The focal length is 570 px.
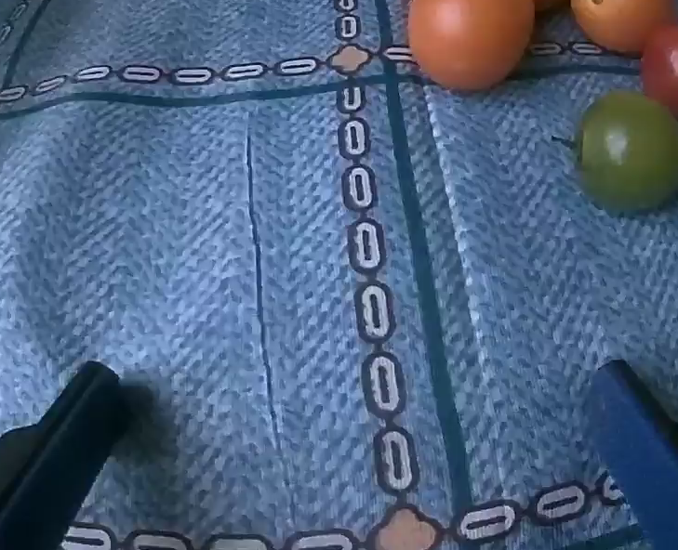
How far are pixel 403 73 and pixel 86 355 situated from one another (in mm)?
114

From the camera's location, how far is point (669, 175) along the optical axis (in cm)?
11.8

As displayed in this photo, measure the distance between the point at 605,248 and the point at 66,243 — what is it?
5.21 inches

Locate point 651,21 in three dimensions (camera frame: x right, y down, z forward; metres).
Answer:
(0.094, -0.073, 0.140)

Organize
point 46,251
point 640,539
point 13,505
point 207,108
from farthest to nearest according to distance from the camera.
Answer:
point 207,108
point 46,251
point 640,539
point 13,505

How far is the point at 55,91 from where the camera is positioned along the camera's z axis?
15.5 centimetres

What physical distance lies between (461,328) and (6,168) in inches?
5.09

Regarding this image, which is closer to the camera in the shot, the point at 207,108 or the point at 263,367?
the point at 263,367

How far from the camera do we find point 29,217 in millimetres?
133

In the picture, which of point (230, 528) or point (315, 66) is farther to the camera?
point (315, 66)

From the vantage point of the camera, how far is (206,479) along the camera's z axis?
10.7cm

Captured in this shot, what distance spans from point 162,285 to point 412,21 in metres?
0.094

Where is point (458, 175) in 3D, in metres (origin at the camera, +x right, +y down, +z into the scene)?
(0.030, -0.025, 0.140)

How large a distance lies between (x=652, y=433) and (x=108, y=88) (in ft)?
0.534

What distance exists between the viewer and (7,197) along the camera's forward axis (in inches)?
5.36

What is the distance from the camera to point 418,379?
11.6 cm

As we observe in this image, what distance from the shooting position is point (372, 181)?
5.48 inches

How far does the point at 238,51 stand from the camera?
16.5cm

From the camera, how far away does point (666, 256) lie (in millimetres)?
126

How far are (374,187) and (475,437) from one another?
0.211 ft

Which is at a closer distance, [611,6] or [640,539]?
[640,539]

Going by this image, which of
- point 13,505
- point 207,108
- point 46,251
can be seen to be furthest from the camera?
point 207,108

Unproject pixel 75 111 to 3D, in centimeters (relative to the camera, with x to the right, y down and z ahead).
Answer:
(-7.8, -4.6, 15.0)
